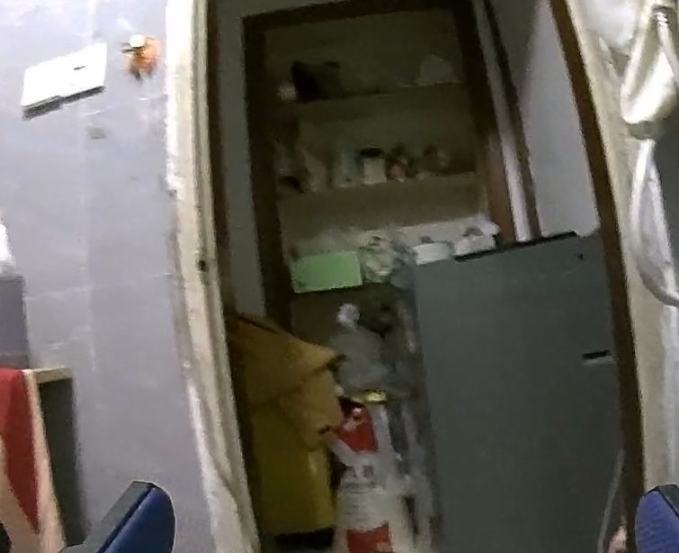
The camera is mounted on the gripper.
Tell me the distance between the camera and the surface at (150, 551).
9.5 centimeters
In this image, which is closer: the surface at (541, 446) or the surface at (180, 56)?
the surface at (180, 56)
Find out if the surface at (4, 501) is farther than 30 centimeters from the camera
yes
Determine the distance from the surface at (150, 551) to the surface at (336, 355).
167.3 centimeters
which one is more distant the surface at (129, 378) or the surface at (336, 355)
the surface at (336, 355)
Camera distance of the surface at (640, 408)?
80.0 centimeters
How far do you reckon the surface at (180, 56) is from the surface at (129, 378)?
53.4 centimeters
